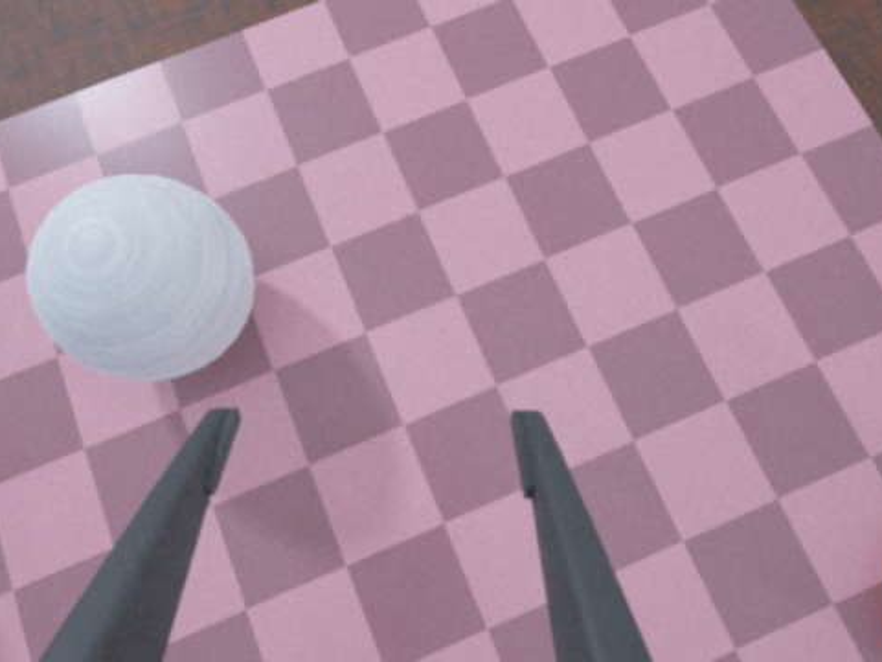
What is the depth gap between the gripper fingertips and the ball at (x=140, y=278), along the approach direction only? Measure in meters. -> The axial distance from the jaws to the ball at (x=140, y=278) is 0.035 m.
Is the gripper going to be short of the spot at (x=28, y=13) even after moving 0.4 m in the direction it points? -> no
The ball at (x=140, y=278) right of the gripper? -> no
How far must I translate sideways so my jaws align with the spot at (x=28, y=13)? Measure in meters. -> The side offset from the fingertips to the spot at (x=28, y=13) works out to 0.162 m left.
